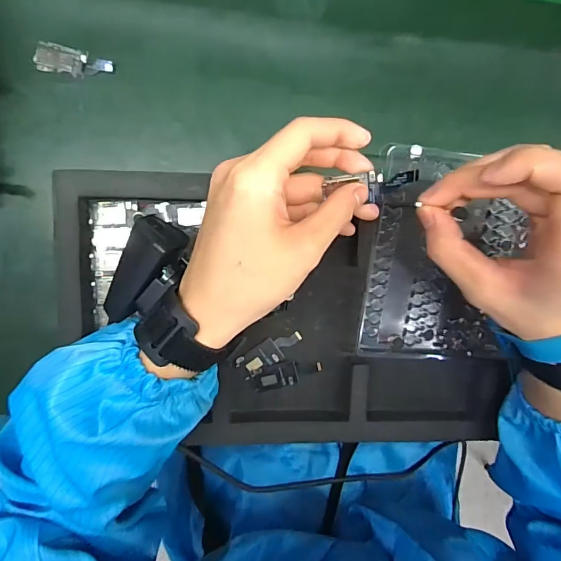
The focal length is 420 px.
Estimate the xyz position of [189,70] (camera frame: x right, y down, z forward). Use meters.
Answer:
(-0.078, -0.179, 0.358)

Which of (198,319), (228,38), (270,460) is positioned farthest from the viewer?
(270,460)

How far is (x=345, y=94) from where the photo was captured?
0.364 meters

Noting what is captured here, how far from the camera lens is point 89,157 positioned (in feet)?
1.117

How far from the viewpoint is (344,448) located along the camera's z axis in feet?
1.551

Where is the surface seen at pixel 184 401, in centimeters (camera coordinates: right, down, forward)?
(-6.1, 7.7, 26.8)

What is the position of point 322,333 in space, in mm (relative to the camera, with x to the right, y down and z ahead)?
(37, 47, 366)

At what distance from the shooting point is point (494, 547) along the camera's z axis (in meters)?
0.339

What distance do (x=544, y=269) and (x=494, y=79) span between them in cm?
24.0

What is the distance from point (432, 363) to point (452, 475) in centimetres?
23.7

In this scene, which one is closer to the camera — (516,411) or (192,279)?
(192,279)

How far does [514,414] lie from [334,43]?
0.332 metres

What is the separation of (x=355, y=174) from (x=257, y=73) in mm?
163

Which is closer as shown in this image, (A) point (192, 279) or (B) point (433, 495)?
(A) point (192, 279)

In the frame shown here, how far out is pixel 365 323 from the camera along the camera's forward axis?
348mm

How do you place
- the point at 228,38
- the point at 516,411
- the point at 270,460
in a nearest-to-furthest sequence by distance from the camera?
1. the point at 516,411
2. the point at 228,38
3. the point at 270,460

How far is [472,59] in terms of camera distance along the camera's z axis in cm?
35.6

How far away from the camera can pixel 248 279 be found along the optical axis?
0.231 metres

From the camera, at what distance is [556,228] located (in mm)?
195

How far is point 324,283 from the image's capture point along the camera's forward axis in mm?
359

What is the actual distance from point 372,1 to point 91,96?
0.789 ft

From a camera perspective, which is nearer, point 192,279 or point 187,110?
point 192,279

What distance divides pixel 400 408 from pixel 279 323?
0.426 ft
